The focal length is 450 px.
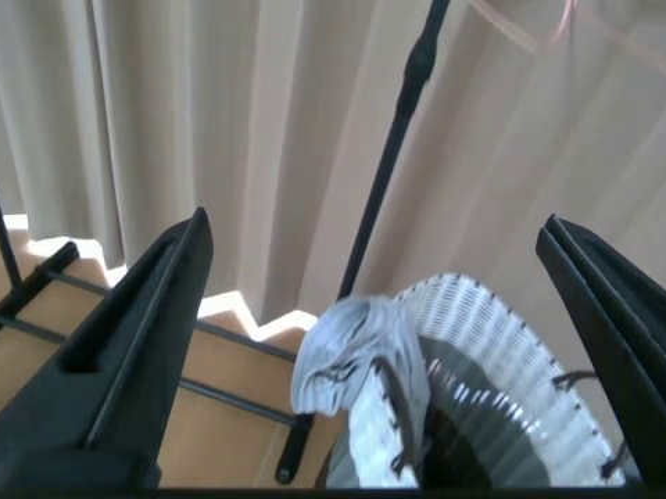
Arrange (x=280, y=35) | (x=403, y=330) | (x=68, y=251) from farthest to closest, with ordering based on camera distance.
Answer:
(x=68, y=251) > (x=280, y=35) > (x=403, y=330)

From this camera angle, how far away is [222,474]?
0.853 metres

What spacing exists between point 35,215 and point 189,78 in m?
0.591

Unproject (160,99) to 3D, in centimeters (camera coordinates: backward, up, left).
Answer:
(-82.9, 27.5, 31.5)

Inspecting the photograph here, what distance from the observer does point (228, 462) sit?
0.871 meters

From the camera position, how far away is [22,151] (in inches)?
38.06

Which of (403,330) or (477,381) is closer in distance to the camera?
(403,330)

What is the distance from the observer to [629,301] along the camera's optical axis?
13.8 cm

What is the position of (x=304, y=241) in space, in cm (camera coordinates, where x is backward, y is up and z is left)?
(-101.2, 1.6, 6.2)

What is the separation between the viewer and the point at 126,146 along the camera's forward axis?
0.906 meters

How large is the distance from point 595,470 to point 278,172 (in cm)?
71.9

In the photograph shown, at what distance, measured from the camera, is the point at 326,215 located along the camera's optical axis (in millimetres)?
952

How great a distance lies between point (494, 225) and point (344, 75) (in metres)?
0.409

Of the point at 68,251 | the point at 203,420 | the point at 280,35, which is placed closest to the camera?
the point at 280,35

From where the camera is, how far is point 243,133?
2.743ft

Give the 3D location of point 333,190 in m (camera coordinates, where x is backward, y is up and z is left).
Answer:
(-0.909, 0.118, -0.003)

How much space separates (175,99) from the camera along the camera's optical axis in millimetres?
842

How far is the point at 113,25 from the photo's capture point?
73.6cm

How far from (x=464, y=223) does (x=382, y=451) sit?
516 mm

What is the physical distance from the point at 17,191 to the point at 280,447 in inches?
33.90

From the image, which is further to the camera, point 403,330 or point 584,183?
point 584,183

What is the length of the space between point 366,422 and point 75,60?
79.3cm
